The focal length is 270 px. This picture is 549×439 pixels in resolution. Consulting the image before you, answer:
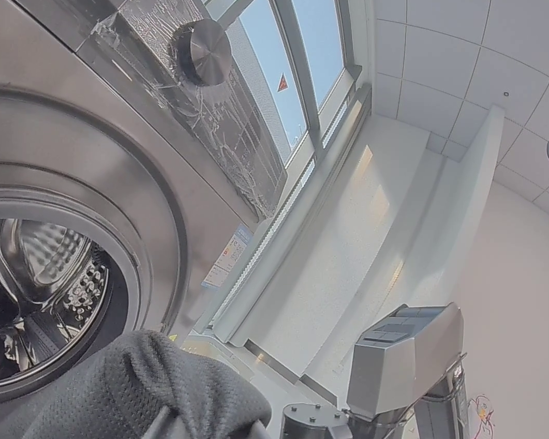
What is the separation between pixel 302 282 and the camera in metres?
2.467

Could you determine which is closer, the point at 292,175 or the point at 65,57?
the point at 65,57

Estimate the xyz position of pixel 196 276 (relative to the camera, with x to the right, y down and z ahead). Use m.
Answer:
(-0.109, 0.081, 0.364)

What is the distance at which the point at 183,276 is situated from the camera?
13.42 inches

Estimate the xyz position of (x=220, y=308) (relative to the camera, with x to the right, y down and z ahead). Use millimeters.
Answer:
(-444, 774, 2206)

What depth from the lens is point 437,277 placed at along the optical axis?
2521 millimetres

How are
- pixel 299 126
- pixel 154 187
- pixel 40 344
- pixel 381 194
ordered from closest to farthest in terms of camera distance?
1. pixel 154 187
2. pixel 40 344
3. pixel 299 126
4. pixel 381 194

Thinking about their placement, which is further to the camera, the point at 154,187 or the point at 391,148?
the point at 391,148

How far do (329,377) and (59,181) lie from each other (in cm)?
277.9

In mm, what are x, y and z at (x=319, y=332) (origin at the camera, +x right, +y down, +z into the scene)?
(436, 997, 2339)

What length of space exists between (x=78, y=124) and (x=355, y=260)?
2.563m

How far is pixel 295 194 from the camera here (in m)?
2.414

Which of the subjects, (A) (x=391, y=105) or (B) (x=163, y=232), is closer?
(B) (x=163, y=232)

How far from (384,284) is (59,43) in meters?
2.824

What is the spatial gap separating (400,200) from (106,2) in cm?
288.2

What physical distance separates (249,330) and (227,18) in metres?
2.268

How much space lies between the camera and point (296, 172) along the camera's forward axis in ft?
7.750

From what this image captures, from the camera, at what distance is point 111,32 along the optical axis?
0.140m

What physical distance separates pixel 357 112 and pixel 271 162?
2.622 m

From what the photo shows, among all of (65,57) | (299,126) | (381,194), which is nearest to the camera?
(65,57)

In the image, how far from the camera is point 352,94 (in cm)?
269.3

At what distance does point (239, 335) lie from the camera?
225.2cm

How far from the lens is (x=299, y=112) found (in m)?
2.114
